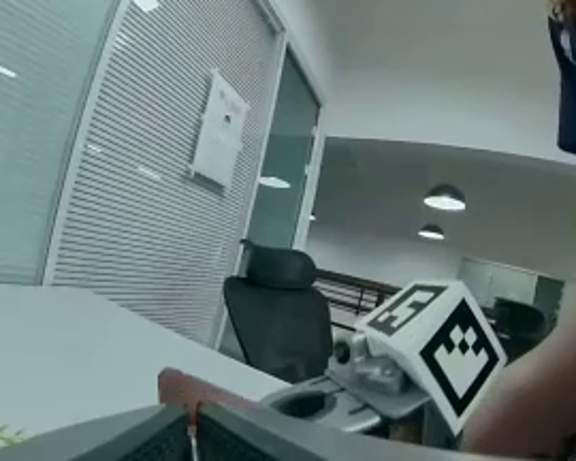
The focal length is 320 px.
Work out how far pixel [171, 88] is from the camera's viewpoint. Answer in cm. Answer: around 108.8 cm
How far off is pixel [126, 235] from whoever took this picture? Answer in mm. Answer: around 985 mm
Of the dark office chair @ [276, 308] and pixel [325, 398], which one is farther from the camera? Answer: the dark office chair @ [276, 308]
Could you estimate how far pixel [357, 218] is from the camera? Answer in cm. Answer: around 350.3 cm
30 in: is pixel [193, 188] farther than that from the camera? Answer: yep
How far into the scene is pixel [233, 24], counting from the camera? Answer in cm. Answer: around 139.5 cm
